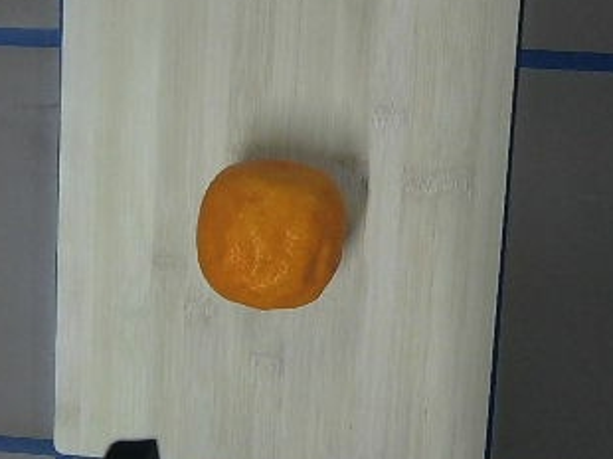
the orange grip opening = 75 mm.
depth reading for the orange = 435 mm.
